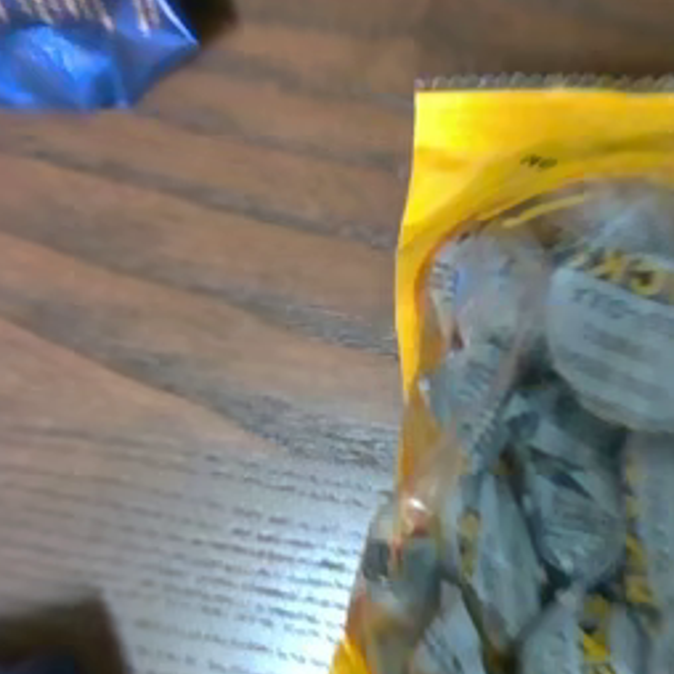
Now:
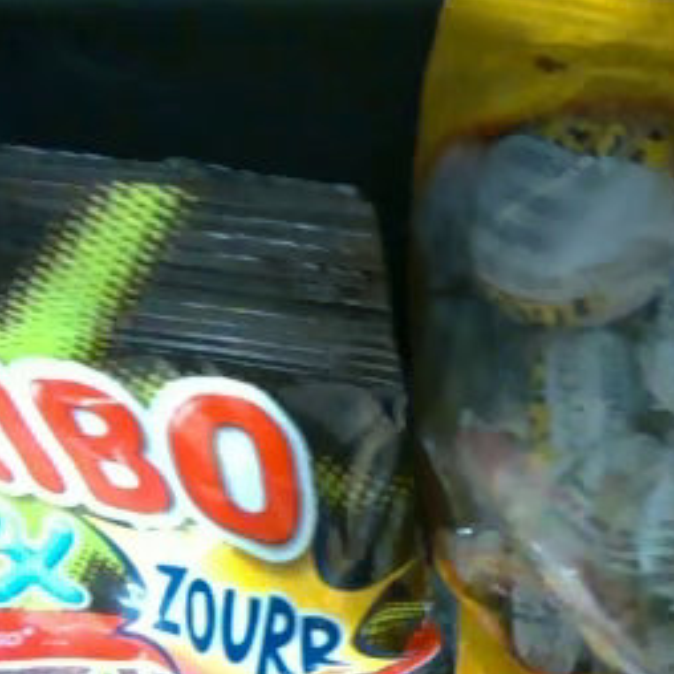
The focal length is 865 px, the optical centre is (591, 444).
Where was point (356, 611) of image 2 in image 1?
out of view
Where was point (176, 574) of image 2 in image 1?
out of view
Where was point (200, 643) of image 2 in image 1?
out of view
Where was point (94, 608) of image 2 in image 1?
out of view
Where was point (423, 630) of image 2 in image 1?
out of view
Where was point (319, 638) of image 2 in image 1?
out of view
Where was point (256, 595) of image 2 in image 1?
out of view
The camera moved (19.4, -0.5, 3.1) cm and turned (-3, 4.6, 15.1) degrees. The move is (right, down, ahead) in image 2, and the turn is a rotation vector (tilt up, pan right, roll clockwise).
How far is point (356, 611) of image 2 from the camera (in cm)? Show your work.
Same point in image 1: out of view, so can't triangulate
Estimated depth ~ 10.8 cm
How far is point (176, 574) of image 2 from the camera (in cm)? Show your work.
Same point in image 1: out of view, so can't triangulate
Estimated depth ~ 10.6 cm
